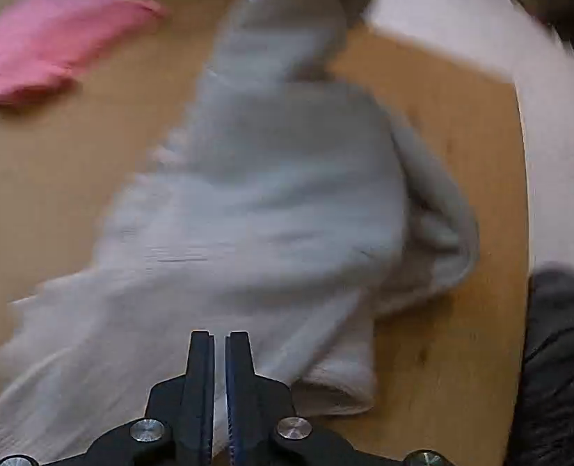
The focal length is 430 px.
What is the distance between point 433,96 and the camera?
43.3cm

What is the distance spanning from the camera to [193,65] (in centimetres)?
41.5

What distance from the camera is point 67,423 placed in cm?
17.4

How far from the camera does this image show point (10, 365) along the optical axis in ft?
0.662

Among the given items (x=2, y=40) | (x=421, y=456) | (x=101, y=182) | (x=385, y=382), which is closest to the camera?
(x=421, y=456)

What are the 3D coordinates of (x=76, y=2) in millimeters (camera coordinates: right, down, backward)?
(-262, -304, -453)

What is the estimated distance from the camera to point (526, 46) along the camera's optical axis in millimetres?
1639

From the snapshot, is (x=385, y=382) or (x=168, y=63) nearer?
(x=385, y=382)

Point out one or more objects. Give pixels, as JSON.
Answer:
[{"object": "cream knit sweater", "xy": [266, 206]}]

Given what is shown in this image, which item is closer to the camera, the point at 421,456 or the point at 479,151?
the point at 421,456

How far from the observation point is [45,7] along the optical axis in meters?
0.445

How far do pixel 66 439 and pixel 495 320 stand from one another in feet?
0.909

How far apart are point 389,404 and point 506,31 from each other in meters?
2.068

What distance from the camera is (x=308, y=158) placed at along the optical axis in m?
0.237

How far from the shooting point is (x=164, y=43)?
1.445ft

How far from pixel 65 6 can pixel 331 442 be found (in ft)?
1.885

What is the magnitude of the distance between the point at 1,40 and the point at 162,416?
518 millimetres

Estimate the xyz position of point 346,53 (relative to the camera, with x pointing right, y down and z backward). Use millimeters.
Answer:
(74, -205, -466)
